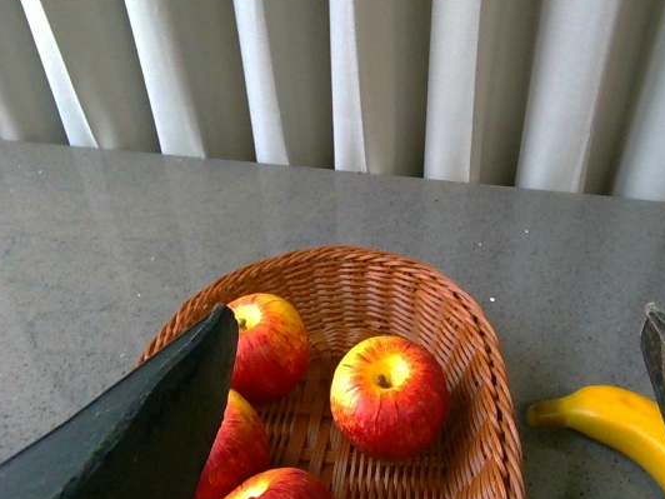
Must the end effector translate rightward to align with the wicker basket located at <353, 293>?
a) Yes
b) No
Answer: b
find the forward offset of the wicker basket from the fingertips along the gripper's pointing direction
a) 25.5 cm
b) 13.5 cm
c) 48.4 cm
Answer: a
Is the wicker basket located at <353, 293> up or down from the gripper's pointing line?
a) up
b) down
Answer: b
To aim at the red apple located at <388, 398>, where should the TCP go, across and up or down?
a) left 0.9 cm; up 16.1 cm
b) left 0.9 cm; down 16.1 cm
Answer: b
